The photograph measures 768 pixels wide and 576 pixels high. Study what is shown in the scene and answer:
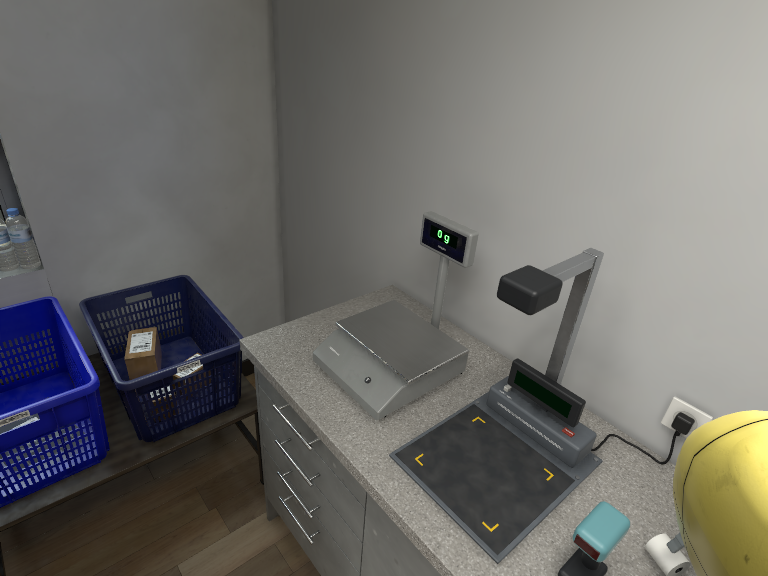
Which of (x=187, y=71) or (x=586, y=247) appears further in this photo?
(x=187, y=71)

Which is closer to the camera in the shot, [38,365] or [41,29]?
[41,29]

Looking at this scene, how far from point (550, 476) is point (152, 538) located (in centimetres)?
156.1

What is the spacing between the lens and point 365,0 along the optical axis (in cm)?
151.7

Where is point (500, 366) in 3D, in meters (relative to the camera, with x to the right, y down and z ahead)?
(0.349, 0.235, 1.430)

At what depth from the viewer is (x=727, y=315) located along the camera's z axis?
0.977 metres

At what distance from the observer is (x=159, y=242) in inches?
80.19

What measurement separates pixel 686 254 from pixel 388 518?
87.7 cm

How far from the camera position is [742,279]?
93.9cm

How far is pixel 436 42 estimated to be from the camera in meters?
1.349

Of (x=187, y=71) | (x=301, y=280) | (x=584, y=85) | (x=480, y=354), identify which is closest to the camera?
(x=584, y=85)

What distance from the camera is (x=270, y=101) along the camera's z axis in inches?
82.25

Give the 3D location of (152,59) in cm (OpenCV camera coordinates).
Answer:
(-84.1, -83.0, 173.6)

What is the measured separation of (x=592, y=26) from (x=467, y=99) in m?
0.371

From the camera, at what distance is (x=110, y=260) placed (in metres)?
1.938

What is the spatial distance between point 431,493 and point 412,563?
0.196 metres

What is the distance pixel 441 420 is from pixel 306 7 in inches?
60.37

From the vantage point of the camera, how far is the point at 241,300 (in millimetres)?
2436

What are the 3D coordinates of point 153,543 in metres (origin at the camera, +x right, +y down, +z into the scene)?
(-0.875, 0.969, 1.813)

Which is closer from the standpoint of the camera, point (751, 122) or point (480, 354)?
point (751, 122)

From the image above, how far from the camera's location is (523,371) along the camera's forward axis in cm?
115.6

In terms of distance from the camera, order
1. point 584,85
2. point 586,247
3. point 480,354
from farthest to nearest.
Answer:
point 480,354, point 586,247, point 584,85

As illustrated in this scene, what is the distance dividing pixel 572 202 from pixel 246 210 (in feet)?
5.072
